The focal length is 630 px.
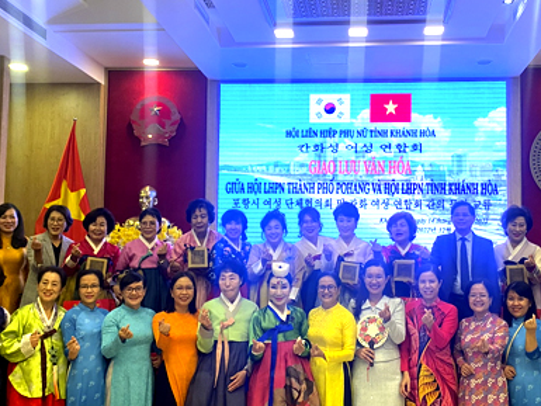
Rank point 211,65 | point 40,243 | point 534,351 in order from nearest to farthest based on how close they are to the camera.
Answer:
point 534,351, point 40,243, point 211,65

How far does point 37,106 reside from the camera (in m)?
7.47

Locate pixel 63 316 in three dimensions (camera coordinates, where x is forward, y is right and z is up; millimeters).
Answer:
(3709, -1180, -657)

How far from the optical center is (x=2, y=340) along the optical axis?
3522 mm

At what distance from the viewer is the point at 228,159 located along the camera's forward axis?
7284mm

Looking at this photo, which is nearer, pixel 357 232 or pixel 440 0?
pixel 440 0

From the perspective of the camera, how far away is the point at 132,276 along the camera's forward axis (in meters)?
3.83

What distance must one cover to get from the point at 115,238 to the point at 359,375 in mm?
2492

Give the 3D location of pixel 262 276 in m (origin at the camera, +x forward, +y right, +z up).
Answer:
(4.16, -0.05, -0.48)

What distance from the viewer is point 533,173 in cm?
666

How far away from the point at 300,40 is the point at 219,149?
5.88 ft

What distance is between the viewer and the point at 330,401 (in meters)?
3.62

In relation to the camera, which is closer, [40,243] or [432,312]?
[432,312]

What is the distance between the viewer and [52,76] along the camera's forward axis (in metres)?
7.27

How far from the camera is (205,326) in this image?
366 centimetres

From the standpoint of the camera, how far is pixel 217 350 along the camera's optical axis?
3.69 m

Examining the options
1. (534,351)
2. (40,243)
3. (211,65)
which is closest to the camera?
(534,351)

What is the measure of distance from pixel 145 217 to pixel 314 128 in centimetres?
297

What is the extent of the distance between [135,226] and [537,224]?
4197 mm

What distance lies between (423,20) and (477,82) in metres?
1.75

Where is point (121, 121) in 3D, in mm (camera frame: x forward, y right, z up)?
(7441, -1688, 923)

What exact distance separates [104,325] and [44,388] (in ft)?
1.50

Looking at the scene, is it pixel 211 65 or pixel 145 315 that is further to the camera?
pixel 211 65
